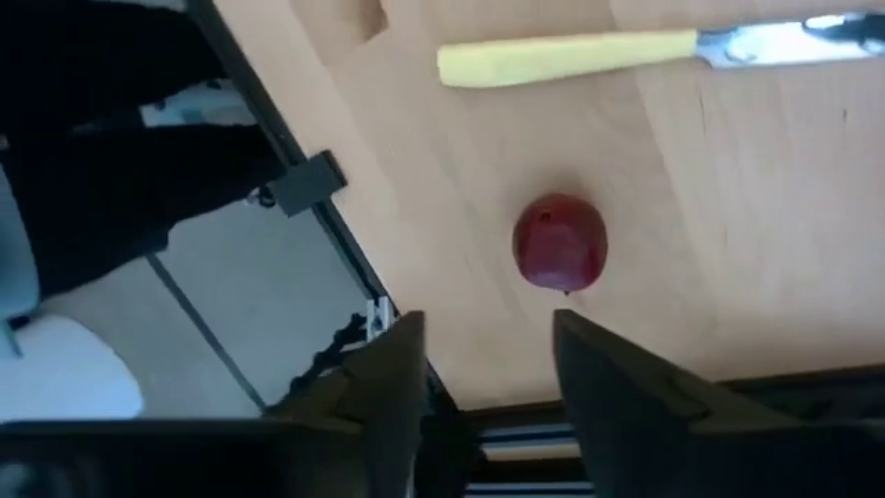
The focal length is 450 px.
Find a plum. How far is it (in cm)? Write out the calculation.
Position in the image: (560, 245)
Opposite edges: (560, 192), (560, 291)
Apparent size = 291 - 192 = 99 px
Actual size: about 4.7 cm
Distance = focal length * actual size / apparent size = 450 * 4.7 / 99 = 21.4 cm
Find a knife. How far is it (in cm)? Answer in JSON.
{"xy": [595, 57], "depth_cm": 18.2}
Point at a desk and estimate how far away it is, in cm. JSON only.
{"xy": [775, 208], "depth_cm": 19.3}
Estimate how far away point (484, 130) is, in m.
0.23
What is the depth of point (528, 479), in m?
0.30
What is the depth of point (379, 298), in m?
0.30
